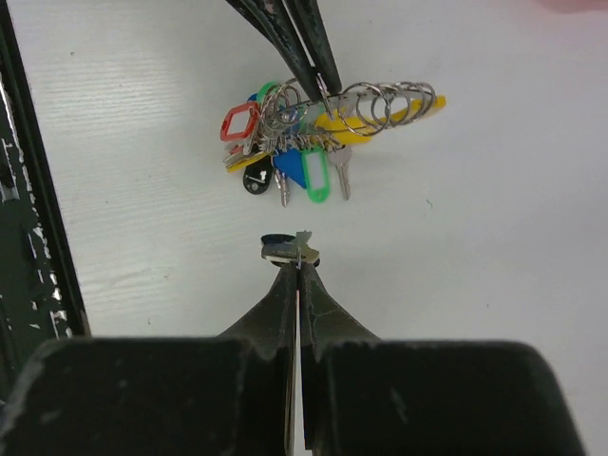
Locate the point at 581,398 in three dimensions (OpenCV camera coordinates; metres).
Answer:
(0.315, 0.192, 0.416)

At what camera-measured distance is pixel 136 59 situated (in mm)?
274

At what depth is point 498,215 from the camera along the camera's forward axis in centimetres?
36.2

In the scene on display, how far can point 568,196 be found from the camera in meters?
0.379

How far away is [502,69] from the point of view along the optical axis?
1.131ft

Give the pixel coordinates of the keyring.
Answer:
(380, 103)

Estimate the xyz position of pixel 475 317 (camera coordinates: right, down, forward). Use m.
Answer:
(0.172, 0.089, 0.370)

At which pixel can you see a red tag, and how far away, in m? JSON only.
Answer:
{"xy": [237, 122], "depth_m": 0.287}

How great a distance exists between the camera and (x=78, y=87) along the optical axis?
26.8cm

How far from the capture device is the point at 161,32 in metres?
0.276

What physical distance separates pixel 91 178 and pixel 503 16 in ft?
1.259

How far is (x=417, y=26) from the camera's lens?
0.321m

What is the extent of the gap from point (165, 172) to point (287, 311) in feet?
0.748

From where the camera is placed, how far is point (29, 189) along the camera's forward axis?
0.267m

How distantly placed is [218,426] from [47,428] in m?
0.014

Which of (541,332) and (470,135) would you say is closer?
(470,135)

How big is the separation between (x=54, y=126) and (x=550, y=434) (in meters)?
0.324

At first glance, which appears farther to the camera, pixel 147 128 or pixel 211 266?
pixel 211 266

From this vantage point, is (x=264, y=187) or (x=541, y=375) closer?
(x=541, y=375)
